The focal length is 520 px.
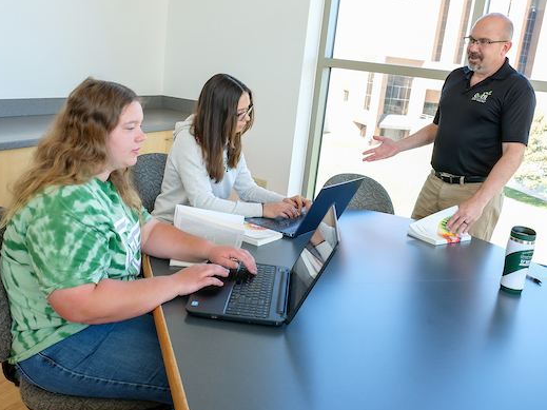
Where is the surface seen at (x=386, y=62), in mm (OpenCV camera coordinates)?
(708, -894, 3275)

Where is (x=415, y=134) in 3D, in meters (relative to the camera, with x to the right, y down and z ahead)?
(0.75, -0.37, 2.74)

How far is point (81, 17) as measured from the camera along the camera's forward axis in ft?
10.0

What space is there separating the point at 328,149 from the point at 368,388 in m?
2.77

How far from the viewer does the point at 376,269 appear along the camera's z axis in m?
1.54

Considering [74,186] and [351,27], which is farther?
[351,27]

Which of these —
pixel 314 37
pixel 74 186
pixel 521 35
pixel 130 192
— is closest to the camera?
pixel 74 186

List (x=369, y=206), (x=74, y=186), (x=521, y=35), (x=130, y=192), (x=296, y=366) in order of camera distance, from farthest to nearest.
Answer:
(x=521, y=35)
(x=369, y=206)
(x=130, y=192)
(x=74, y=186)
(x=296, y=366)

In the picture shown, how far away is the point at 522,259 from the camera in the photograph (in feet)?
4.69

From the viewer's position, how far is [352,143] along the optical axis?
3.51m

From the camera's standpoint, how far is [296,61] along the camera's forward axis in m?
3.26

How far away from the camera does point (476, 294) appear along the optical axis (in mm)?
1431

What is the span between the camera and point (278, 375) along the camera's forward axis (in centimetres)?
94

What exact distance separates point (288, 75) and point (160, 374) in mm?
2464

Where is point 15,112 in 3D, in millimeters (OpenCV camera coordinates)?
(-1396, -501, 2802)

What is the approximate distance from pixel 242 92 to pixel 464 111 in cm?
107

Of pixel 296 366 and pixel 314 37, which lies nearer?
pixel 296 366

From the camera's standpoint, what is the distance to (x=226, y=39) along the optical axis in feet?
11.4

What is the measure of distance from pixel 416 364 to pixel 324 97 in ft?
8.83

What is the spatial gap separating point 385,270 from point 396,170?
1928 mm

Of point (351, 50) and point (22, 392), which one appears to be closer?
point (22, 392)

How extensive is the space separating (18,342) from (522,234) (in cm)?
129

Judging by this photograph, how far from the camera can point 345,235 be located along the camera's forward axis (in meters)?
1.86
